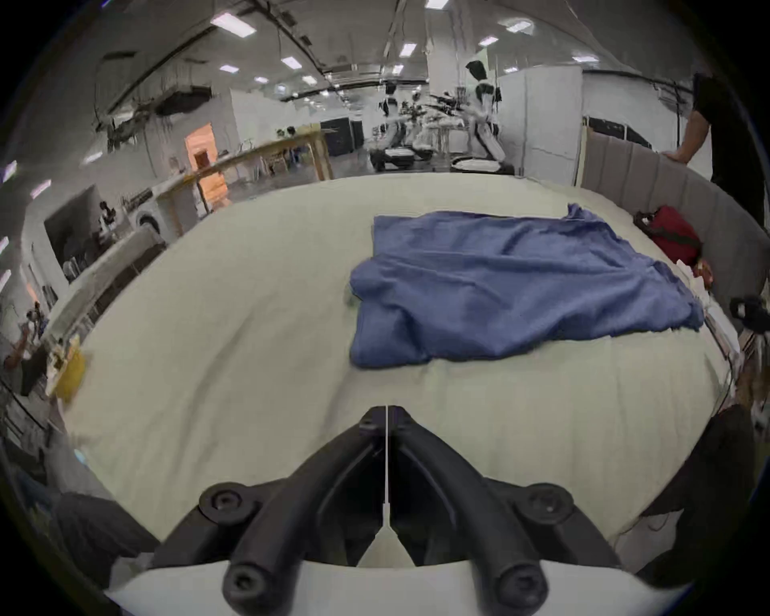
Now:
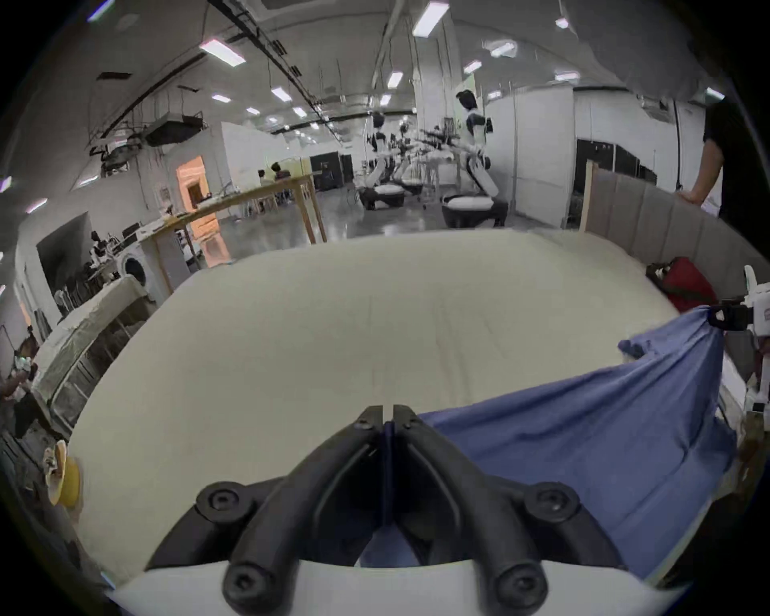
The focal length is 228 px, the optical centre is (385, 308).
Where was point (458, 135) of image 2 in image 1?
[467, 102]
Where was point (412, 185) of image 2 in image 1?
[422, 150]
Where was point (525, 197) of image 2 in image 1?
[533, 165]
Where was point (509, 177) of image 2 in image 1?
[519, 146]
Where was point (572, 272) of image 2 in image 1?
[558, 202]
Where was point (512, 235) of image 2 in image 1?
[509, 179]
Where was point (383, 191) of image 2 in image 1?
[393, 154]
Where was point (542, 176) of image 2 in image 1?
[550, 147]
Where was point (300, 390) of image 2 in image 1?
[323, 241]
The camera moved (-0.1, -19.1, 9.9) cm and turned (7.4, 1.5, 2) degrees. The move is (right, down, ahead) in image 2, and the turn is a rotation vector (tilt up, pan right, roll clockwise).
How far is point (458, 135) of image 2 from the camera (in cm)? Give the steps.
In image 1: (467, 102)
Lens distortion: too large to triangulate
Depth by eye ≈ 169.6 cm
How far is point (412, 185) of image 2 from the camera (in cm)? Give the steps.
In image 1: (422, 150)
Lens distortion: too large to triangulate
Depth by eye ≈ 410.6 cm
